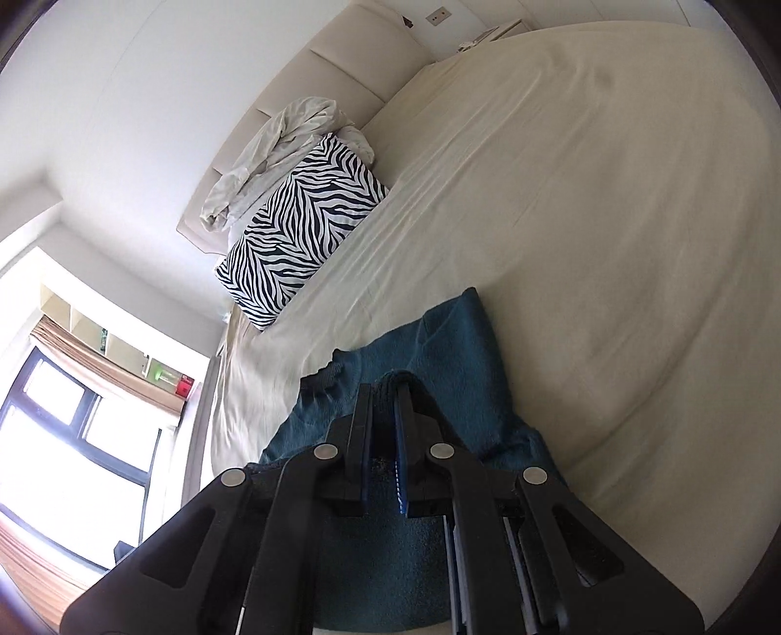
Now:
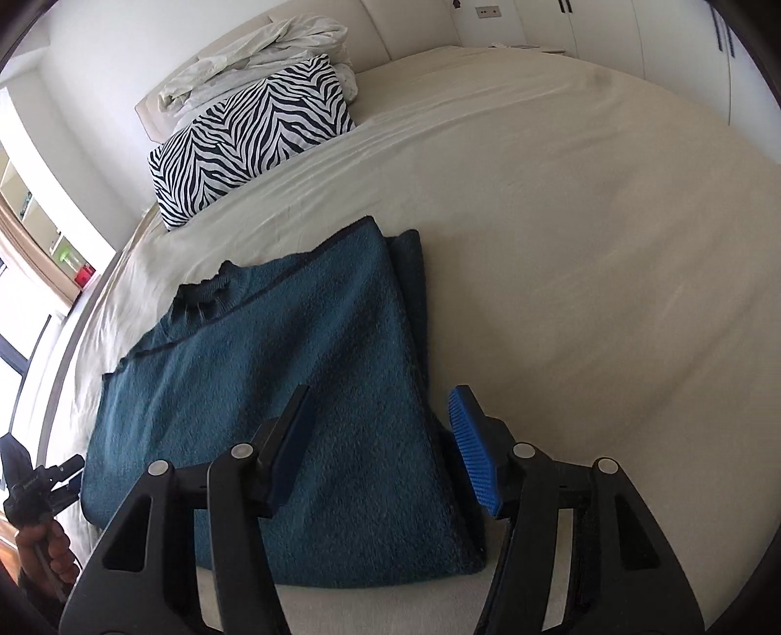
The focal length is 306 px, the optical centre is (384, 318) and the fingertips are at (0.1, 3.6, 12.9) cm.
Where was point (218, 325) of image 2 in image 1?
[346, 403]
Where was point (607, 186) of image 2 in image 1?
[602, 179]
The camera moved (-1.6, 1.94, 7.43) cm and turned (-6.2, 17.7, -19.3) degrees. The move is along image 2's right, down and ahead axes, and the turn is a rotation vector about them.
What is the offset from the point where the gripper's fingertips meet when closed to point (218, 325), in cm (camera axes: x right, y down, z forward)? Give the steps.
Same point in image 1: (346, 403)
Lens distortion: too large to triangulate
Estimated depth ≈ 26.6 cm
Right of the camera ≈ -16.1 cm
Down from the camera ≈ 0.7 cm
From the fingertips = (right, down, depth) - fingertips = (-16.1, 0.7, 26.6) - (0.1, 3.6, 12.9) = (-16.2, -2.9, 13.7) cm
Between the fingers? no
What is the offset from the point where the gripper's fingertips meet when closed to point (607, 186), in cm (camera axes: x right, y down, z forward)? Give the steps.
Same point in image 1: (602, 179)
Lens distortion: too large to triangulate
Estimated depth ≈ 20.2 cm
Right of the camera ≈ 20.2 cm
Down from the camera ≈ -11.9 cm
From the fingertips = (right, down, depth) - fingertips = (20.2, -11.9, 20.2) - (0.1, 3.6, 12.9) = (20.1, -15.5, 7.3) cm
Between the fingers? no
